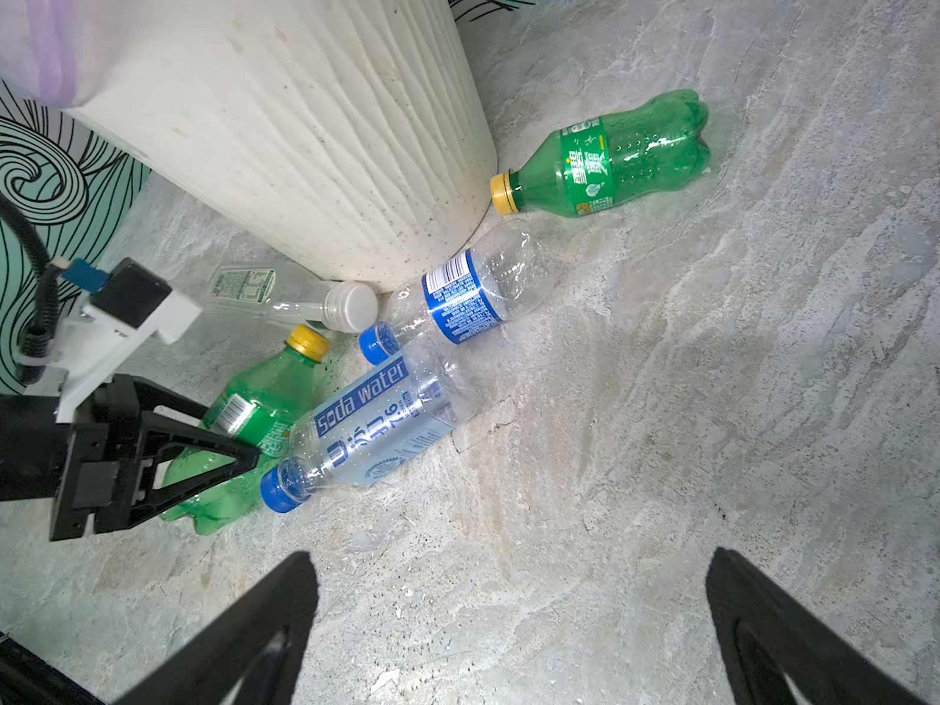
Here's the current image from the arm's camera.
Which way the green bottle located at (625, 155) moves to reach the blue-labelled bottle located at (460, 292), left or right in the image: left.
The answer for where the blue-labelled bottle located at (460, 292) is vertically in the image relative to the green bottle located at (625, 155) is down.
